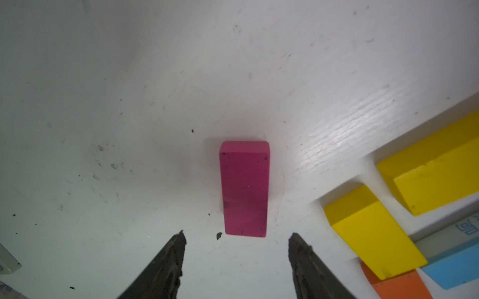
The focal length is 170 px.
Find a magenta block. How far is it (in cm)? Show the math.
Position in the image: (243, 189)
Edge pixels: (244, 141), (244, 236)
Size in pixels = 236 - 141 = 95 px
Real size ≈ 6.2 cm
Depth = focal length * real size / size in pixels = 170 * 6.2 / 95 = 11.1 cm
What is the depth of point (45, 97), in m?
0.111
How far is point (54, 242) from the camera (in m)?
0.175
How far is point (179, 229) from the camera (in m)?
0.143
